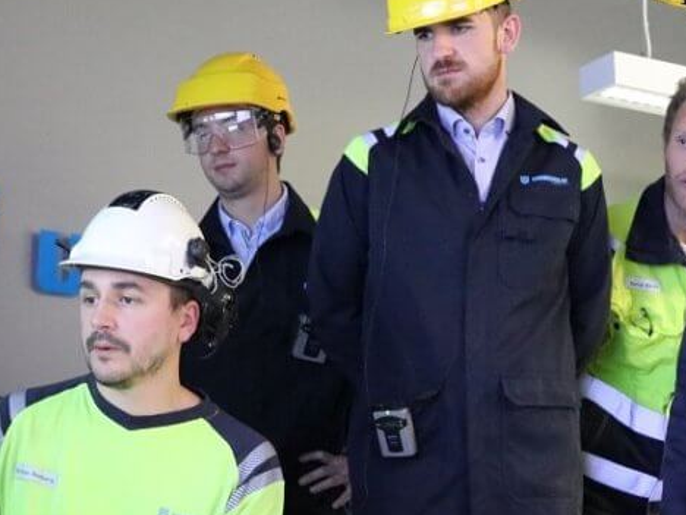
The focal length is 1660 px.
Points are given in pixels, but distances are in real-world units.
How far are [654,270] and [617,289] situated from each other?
91 millimetres

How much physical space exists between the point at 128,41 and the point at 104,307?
6.73 ft

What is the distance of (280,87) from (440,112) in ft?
2.37

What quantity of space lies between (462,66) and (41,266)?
1.60m

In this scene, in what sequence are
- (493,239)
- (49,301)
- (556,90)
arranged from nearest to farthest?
(493,239), (49,301), (556,90)

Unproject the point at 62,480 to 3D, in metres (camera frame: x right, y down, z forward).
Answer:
(-0.41, 0.32, 2.40)

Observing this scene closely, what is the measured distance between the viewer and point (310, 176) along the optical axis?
187 inches

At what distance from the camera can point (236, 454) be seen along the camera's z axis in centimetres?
246

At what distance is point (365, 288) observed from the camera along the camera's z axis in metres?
3.01

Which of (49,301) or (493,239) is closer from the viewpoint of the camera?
(493,239)

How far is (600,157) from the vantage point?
5.35m

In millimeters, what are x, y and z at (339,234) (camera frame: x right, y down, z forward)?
(-6, -42, 3037)

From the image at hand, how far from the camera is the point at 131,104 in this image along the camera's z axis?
4436 mm

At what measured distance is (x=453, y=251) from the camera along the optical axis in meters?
2.92

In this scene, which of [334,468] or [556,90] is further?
[556,90]

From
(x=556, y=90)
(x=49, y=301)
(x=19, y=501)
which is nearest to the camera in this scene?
(x=19, y=501)

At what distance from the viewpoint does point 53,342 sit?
14.0ft

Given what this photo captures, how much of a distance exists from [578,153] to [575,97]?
2.29 metres

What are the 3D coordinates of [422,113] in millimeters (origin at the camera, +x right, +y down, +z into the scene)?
(146, -261, 3046)

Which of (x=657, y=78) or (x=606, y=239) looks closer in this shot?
(x=606, y=239)

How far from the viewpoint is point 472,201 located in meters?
2.95

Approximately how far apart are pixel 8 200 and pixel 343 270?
4.80ft

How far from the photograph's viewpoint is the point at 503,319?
2.88 meters
